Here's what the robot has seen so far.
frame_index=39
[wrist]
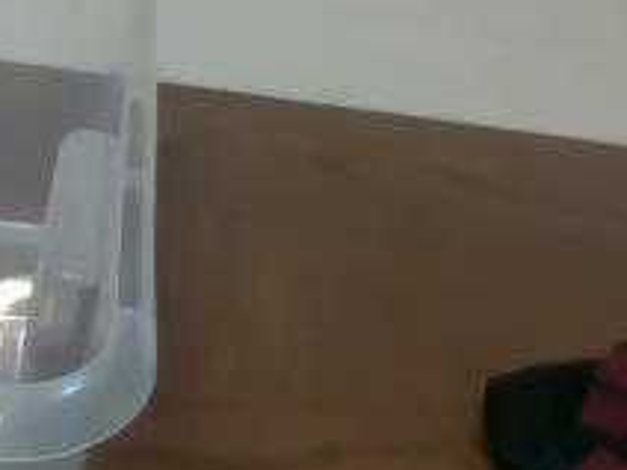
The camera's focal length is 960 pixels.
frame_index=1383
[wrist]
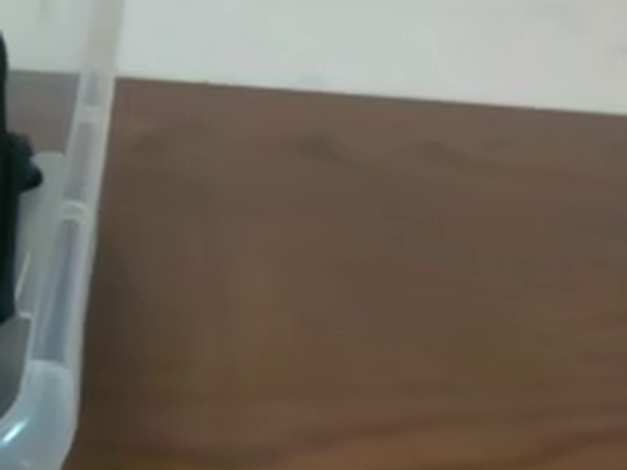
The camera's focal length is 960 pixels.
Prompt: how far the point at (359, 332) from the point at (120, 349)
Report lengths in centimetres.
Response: 10.3 cm

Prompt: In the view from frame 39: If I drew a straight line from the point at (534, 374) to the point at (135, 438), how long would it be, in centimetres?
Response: 17.1 cm

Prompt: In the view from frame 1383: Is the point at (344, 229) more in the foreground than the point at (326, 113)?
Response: yes

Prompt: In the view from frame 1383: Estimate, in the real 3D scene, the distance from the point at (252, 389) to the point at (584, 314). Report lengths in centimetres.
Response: 16.6 cm

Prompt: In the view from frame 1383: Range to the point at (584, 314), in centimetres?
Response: 45.7 cm

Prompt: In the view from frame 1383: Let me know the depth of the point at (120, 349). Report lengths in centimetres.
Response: 38.0 cm

